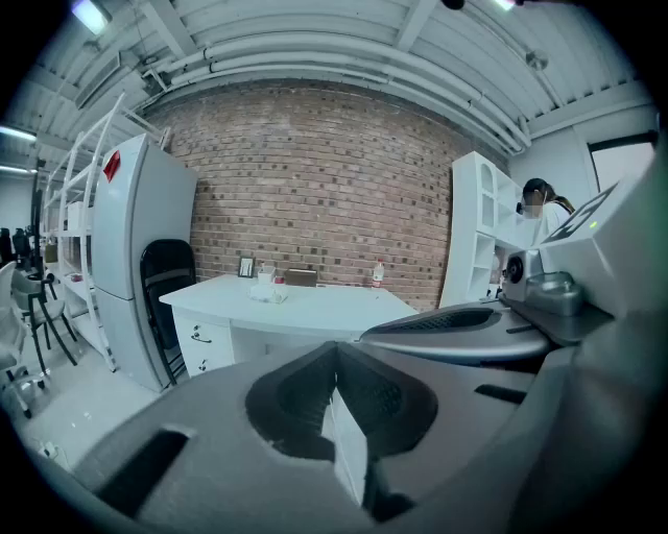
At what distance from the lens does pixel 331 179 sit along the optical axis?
104.8cm

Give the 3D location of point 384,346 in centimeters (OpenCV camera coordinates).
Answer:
(2.8, 4.5, 7.9)

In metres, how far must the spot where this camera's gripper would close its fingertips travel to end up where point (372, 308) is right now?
0.670

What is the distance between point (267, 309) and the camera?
0.605 metres

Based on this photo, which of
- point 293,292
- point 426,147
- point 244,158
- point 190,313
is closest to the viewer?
point 190,313

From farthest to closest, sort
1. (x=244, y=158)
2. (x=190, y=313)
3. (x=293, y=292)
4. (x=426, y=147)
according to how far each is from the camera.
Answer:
(x=426, y=147), (x=244, y=158), (x=293, y=292), (x=190, y=313)

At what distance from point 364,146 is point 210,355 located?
1.635 metres

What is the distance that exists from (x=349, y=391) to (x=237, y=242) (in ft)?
3.945

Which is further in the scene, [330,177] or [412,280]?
[412,280]

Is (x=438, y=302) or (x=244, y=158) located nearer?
(x=244, y=158)

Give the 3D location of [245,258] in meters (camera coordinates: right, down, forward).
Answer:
(-0.629, -0.048, 1.034)

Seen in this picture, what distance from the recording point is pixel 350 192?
3.521 feet

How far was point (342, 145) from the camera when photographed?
3.353 feet

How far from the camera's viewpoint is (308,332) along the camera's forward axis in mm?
526

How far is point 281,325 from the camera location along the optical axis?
1.694 feet

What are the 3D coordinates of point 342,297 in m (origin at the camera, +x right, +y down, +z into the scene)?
(0.047, 0.182, 0.854)

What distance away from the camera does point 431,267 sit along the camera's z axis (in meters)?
1.216

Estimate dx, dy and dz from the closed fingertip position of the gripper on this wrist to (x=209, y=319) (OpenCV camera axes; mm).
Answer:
(-505, 166, 402)

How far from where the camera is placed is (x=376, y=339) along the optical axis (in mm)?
97

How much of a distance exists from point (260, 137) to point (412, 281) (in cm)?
166.2

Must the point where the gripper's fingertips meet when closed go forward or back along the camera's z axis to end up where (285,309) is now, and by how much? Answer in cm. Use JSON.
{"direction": "forward", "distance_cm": 51.7}

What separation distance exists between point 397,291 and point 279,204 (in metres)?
1.106

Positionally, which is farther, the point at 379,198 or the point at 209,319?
the point at 379,198

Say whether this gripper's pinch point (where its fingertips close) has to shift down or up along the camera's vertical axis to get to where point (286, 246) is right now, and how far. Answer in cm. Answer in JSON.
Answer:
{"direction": "up", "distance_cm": 18.1}

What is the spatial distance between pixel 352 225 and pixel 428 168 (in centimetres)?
87.6

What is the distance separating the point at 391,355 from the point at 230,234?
4.112ft

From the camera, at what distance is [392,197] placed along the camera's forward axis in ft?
3.643
